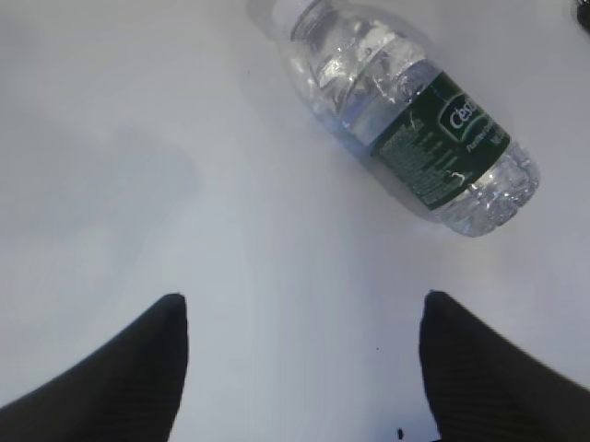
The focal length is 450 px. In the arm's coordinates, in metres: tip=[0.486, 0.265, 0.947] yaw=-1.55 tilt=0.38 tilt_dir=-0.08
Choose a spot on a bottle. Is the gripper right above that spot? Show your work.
Bottle: at (359, 73)
Where the gripper would land: (289, 257)
Offset right in the picture ≈ 0.037 m
Offset up in the picture ≈ 0.106 m
Picture right, in the arm's axes = (cos(yaw), sin(yaw)) = (cos(-1.55), sin(-1.55)) = (0.021, -1.000)
Picture up, in the arm's axes = (-sin(yaw), cos(yaw)) = (1.000, 0.021)
Move = offset right × picture right + offset up × picture up = 0.037 × (0.021, -1.000) + 0.106 × (1.000, 0.021) = (0.107, -0.035) m
Target = tip + move = (0.486, 0.265) + (0.107, -0.035) = (0.593, 0.230) m
Distance to move = √(0.107² + (-0.035)²) = 0.113 m
Lined up (within 0.02 m)? 0.113 ≥ 0.02, so no
